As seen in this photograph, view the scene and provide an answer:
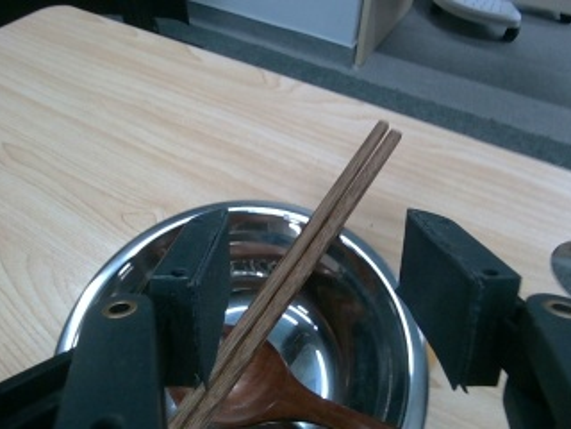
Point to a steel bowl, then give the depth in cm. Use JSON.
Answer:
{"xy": [131, 260], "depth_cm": 16.5}

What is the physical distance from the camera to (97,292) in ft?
0.51

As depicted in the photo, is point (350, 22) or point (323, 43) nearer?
point (350, 22)

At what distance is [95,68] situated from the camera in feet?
1.14

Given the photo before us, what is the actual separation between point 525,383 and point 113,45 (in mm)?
416

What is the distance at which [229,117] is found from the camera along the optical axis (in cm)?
30.5

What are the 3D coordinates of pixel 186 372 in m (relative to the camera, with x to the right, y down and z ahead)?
(-0.019, 0.030, 0.073)

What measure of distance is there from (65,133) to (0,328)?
0.15 metres

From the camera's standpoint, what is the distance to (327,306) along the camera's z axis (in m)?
0.18

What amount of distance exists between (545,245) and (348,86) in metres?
1.23

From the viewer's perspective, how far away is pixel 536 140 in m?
1.20

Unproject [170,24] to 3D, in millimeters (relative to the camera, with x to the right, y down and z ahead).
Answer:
(-478, -791, 1600)

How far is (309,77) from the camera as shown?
1.39 meters

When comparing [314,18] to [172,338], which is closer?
[172,338]

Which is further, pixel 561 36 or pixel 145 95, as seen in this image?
pixel 561 36

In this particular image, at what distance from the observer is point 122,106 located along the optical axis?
312mm

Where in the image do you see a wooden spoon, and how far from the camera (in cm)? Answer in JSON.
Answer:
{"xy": [282, 394], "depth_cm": 14.5}

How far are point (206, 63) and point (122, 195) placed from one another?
0.542ft

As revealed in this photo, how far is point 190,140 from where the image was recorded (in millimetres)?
287
